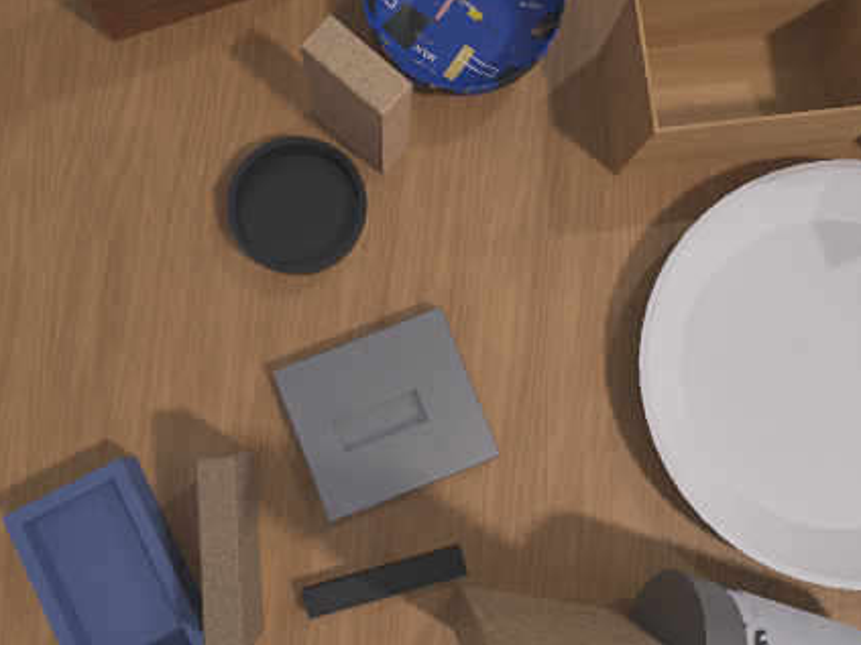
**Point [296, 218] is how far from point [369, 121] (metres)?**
0.059

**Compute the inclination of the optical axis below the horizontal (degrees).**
79

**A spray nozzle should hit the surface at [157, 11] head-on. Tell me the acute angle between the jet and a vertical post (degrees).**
90

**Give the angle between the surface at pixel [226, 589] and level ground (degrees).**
1

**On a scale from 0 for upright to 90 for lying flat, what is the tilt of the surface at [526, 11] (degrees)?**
61

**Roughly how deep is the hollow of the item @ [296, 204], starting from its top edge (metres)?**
0.009

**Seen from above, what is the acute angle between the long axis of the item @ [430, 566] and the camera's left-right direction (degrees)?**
16

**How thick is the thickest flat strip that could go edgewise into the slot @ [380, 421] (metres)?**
0.015

